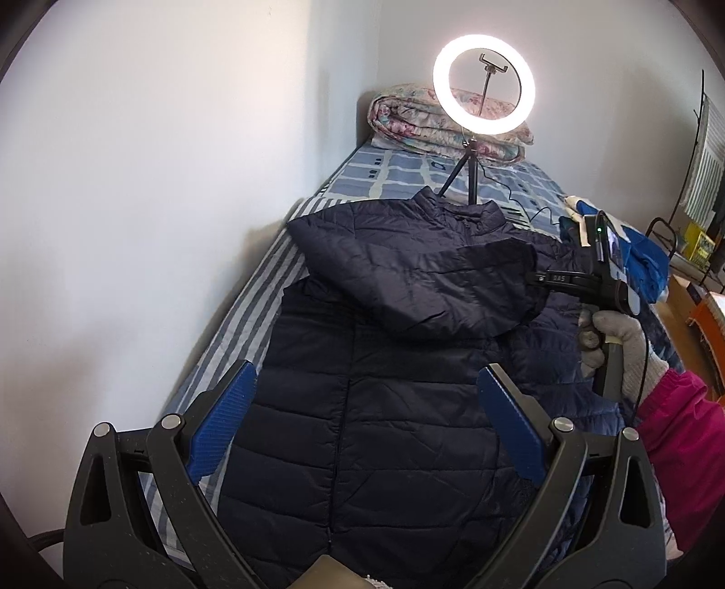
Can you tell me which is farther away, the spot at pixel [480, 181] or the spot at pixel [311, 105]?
The spot at pixel [480, 181]
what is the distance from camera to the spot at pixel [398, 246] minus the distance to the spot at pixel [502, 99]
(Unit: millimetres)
-701 millimetres
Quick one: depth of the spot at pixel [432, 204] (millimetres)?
618 millimetres
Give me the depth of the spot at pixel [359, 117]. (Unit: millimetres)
1083 millimetres
